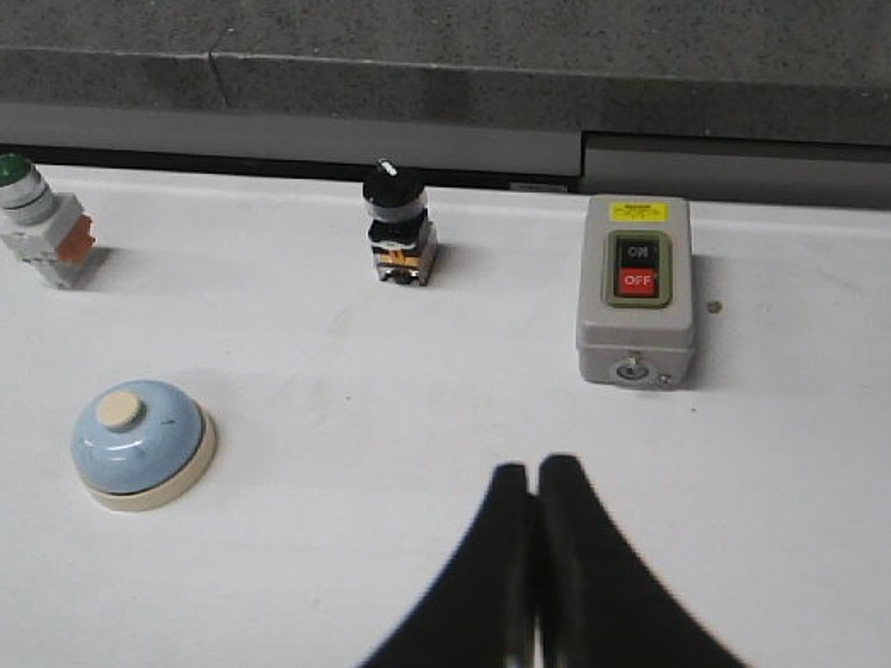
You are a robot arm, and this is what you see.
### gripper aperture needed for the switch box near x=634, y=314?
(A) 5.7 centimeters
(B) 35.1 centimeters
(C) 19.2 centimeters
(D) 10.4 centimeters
A

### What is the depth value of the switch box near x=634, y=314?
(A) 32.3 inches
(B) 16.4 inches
B

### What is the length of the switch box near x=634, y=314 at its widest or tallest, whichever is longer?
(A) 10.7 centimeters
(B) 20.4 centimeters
A

